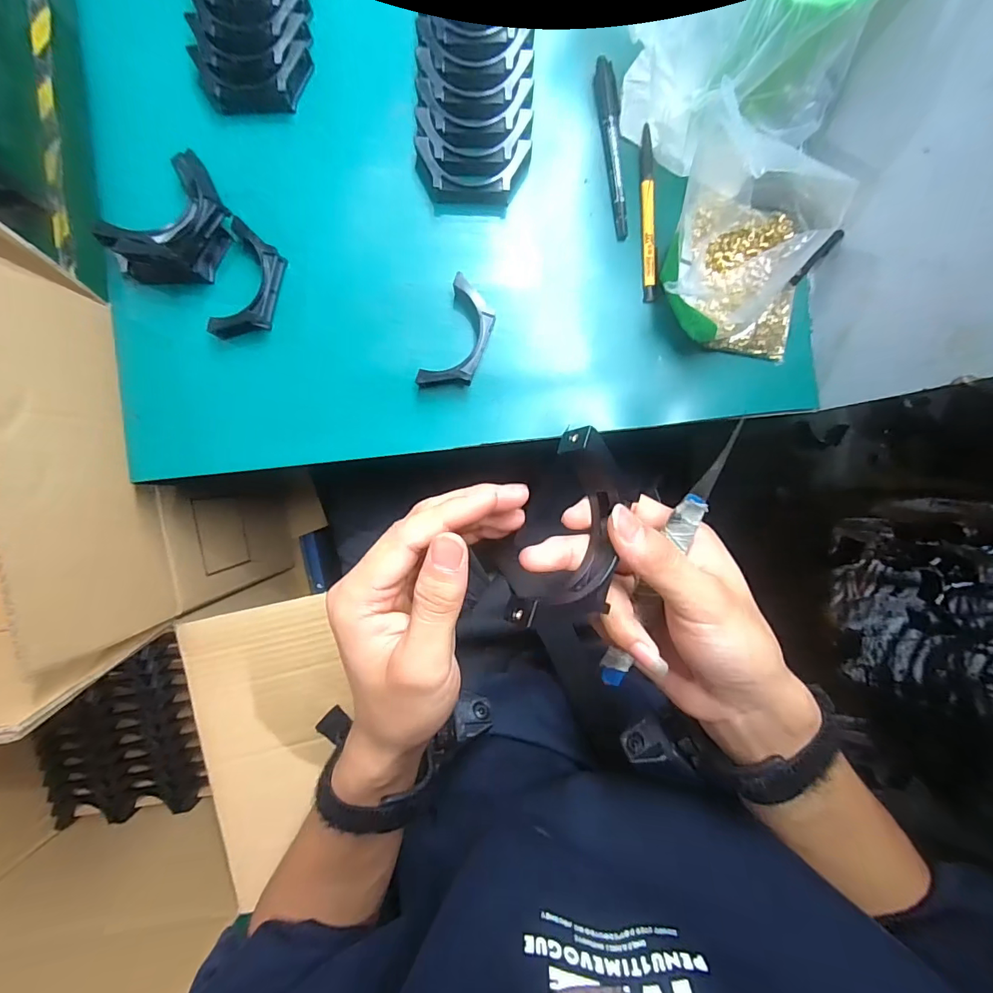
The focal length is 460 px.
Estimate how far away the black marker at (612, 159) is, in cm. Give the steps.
Edge pixels: (601, 56), (626, 237)
Physical span parallel to the image plane ≈ 15.0 cm
Apparent span = √((626 − 601)² + (237 − 56)²) = 183 px
Depth = focal length × physical span / apparent span = 460 × 15.0 / 183 = 37.7 cm
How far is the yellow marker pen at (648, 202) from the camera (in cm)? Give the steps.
Edge pixels: (645, 123), (651, 302)
Physical span parallel to the image plane ≈ 14.7 cm
Apparent span = √((651 − 645)² + (302 − 123)²) = 179 px
Depth = focal length × physical span / apparent span = 460 × 14.7 / 179 = 37.8 cm
